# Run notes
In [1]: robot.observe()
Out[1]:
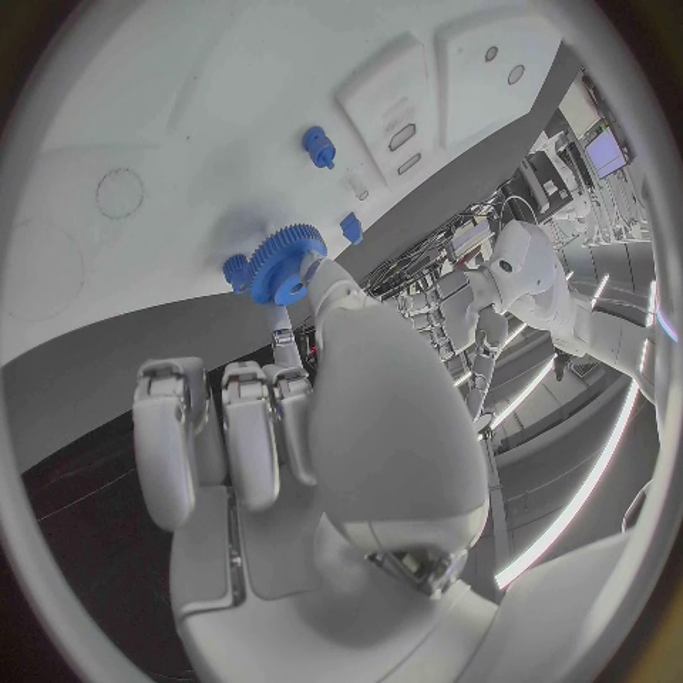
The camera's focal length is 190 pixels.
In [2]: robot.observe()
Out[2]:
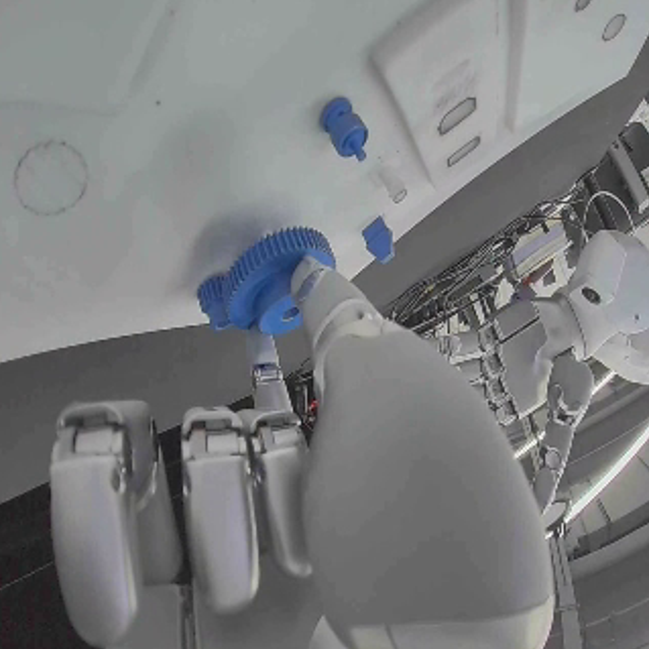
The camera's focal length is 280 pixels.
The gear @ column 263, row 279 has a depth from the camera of 130 mm.
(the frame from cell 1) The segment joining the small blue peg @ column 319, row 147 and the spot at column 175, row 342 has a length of 227 mm.
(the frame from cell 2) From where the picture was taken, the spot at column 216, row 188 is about 102 mm away.
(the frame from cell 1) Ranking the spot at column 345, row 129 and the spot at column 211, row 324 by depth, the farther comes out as the spot at column 211, row 324.
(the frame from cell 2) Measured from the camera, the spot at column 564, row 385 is 186 mm away.
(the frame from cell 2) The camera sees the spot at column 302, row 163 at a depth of 117 mm.
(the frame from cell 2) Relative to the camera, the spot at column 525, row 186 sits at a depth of 307 mm.
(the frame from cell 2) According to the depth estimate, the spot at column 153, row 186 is 83 mm from the camera.
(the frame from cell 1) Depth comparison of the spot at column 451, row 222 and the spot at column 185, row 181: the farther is the spot at column 451, row 222.
